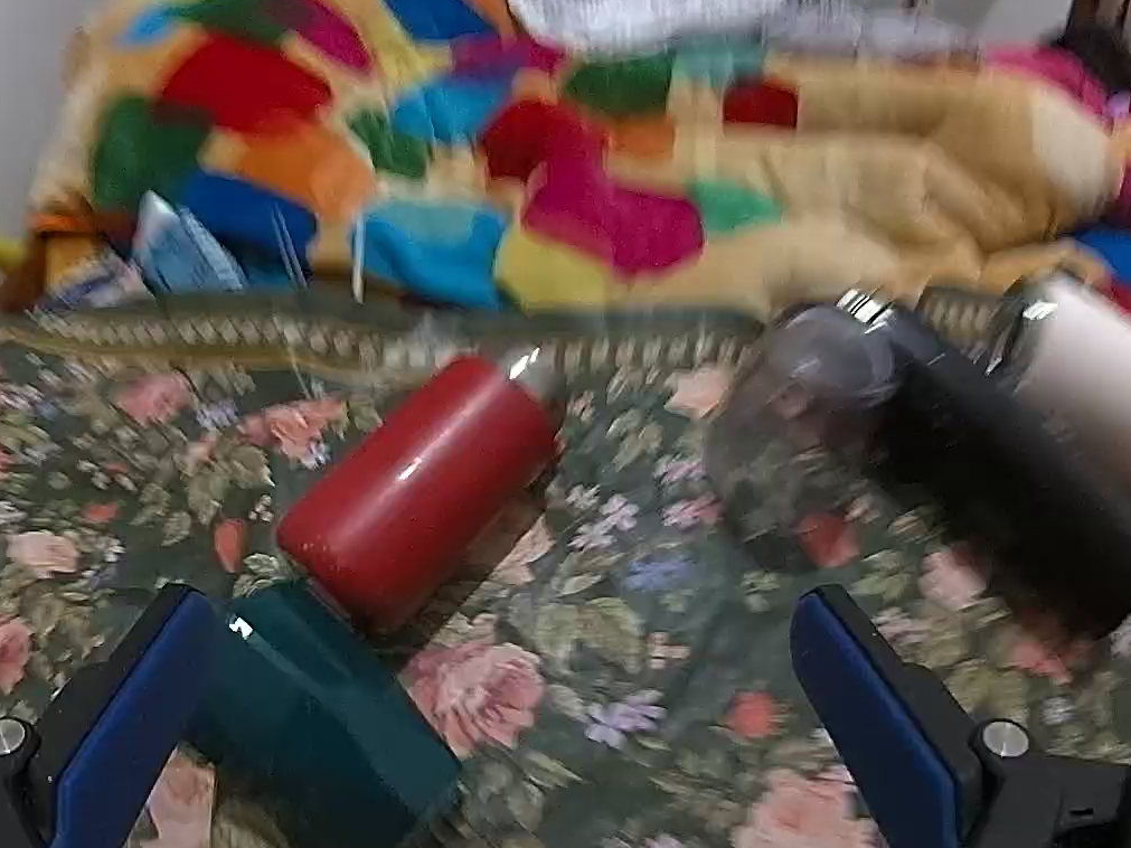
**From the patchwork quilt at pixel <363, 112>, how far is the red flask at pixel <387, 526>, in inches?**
21.4 in

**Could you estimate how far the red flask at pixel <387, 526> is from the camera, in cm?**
23.9 cm

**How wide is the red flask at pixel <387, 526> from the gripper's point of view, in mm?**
57 mm

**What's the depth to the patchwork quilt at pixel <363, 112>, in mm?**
652 mm

